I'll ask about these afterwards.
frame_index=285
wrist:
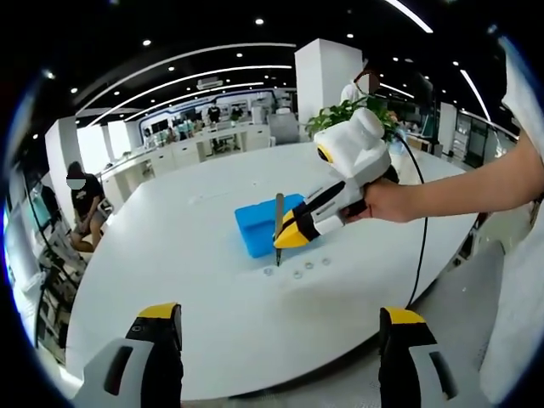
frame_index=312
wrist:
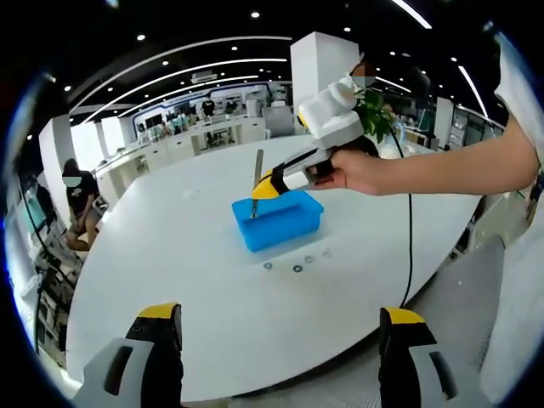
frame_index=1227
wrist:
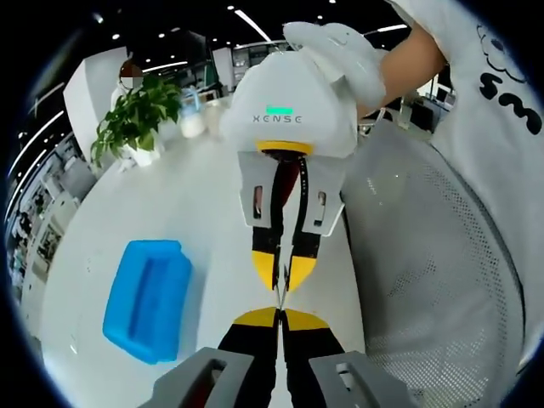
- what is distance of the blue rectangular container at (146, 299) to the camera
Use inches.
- 8.1 inches
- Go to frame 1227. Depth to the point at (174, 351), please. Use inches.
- 6.0 inches
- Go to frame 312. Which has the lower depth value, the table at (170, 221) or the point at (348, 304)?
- the point at (348, 304)
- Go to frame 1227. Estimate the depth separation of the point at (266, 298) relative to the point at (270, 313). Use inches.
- 4.5 inches
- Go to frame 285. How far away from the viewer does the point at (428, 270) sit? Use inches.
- 10.7 inches
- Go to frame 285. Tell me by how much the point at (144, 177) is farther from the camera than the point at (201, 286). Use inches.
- 98.4 inches
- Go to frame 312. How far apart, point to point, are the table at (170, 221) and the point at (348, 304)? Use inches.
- 19.5 inches
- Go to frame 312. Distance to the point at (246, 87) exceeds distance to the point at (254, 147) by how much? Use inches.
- 133.0 inches
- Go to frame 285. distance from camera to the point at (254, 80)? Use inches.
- 163.0 inches
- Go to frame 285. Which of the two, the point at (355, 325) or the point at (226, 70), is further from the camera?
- the point at (226, 70)
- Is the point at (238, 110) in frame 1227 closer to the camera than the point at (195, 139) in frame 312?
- yep
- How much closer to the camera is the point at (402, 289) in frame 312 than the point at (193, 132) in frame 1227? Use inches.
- 13.7 inches
